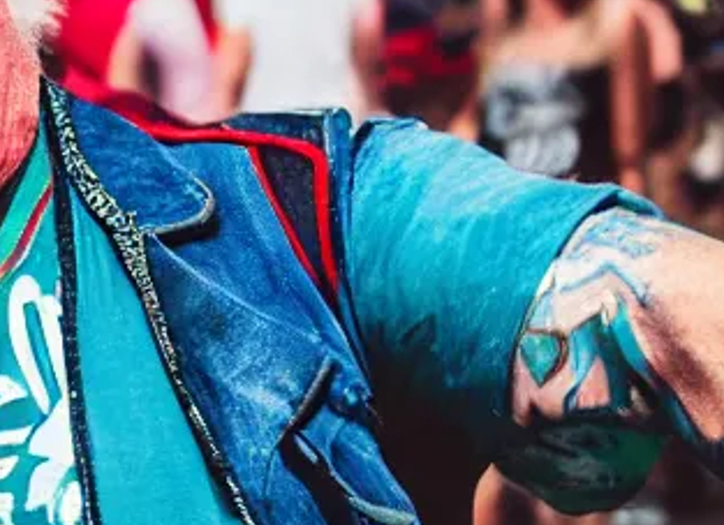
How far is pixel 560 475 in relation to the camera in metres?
1.74

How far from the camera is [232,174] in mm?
1820

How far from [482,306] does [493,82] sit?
4.55m

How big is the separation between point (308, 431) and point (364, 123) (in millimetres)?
284

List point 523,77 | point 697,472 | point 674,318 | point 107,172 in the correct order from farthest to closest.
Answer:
point 697,472 > point 523,77 > point 107,172 > point 674,318

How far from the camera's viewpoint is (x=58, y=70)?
478 centimetres

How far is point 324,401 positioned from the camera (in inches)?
67.1

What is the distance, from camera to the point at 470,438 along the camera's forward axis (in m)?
1.80

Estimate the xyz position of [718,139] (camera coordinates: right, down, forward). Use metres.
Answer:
(2.05, -0.71, 13.24)

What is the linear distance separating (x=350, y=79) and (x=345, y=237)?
4.17m

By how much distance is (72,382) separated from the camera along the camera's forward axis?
5.68 ft

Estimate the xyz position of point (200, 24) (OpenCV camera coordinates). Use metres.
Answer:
(-0.38, -0.56, 5.36)

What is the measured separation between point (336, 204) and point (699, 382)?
36cm

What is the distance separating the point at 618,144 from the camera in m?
6.21

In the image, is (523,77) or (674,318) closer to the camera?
(674,318)

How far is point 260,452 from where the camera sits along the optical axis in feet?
5.52

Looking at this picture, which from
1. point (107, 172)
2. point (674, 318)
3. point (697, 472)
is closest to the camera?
point (674, 318)

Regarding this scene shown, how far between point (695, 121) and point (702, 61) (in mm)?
890

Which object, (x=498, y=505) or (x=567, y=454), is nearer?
(x=567, y=454)

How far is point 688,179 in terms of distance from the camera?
42.5 feet

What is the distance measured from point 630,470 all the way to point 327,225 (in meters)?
0.30

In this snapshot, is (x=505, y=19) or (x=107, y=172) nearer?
(x=107, y=172)

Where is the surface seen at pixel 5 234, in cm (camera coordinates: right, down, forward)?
(-29, -2, 184)
